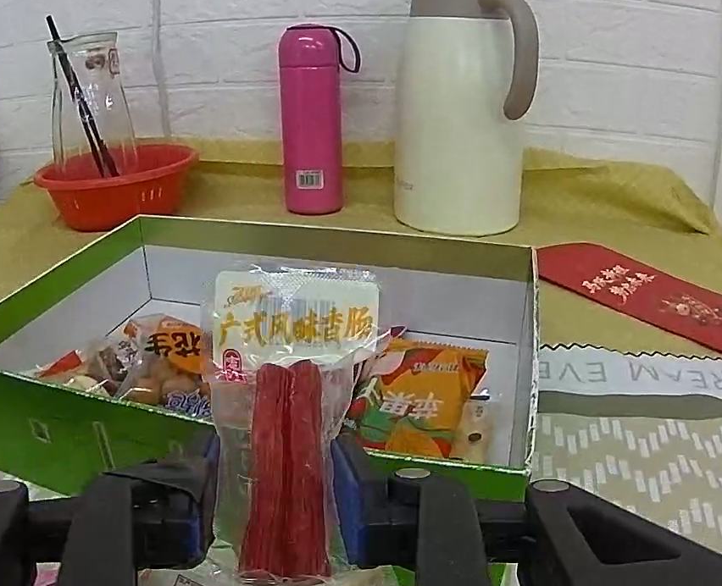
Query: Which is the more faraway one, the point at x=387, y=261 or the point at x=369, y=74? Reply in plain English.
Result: Seen from the camera, of the point at x=387, y=261 and the point at x=369, y=74 the further one is the point at x=369, y=74.
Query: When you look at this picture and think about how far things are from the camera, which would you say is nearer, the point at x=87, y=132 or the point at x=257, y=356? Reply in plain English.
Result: For the point at x=87, y=132 versus the point at x=257, y=356, closer to the camera is the point at x=257, y=356.
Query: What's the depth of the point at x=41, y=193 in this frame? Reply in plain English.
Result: The camera is separated from the point at x=41, y=193 by 75 cm.
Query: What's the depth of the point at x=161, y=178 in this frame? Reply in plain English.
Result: The point at x=161, y=178 appears at a camera distance of 62 cm.
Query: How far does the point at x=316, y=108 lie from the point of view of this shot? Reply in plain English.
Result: The range from the camera to the point at x=316, y=108 is 63 cm.
